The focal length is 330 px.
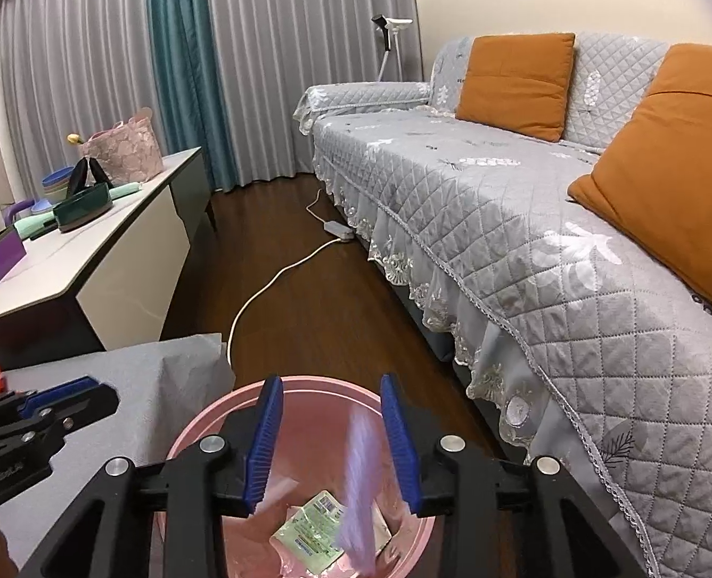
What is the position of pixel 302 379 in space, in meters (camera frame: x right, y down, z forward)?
(-0.055, 0.095, 0.329)

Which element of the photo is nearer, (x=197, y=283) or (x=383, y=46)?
(x=197, y=283)

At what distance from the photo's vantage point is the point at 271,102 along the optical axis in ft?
5.829

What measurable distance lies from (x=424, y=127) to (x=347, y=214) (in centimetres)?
39.2

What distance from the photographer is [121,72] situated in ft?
4.316

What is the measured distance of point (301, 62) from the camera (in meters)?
1.680

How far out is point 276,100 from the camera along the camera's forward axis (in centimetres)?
177.1

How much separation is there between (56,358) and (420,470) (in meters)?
0.491

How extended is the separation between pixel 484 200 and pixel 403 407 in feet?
1.172

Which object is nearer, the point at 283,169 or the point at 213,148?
the point at 213,148

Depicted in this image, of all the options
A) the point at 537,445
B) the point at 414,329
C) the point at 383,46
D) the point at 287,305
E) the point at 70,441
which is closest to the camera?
the point at 70,441

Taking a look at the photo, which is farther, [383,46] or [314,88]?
[383,46]

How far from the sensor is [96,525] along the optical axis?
0.040 m

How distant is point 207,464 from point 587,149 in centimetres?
104.4

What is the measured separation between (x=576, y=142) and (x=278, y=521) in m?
1.190

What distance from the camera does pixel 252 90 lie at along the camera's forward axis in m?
1.706

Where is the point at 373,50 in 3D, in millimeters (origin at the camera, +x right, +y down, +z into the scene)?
(144, -1564, 1724)

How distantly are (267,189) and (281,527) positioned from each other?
1.876 m

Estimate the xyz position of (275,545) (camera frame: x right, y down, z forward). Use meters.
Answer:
(-0.117, 0.395, 0.377)

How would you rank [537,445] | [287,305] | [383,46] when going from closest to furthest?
1. [537,445]
2. [287,305]
3. [383,46]

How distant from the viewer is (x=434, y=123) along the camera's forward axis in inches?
40.85

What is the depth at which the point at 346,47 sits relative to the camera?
5.599 feet

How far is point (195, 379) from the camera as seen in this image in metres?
0.348
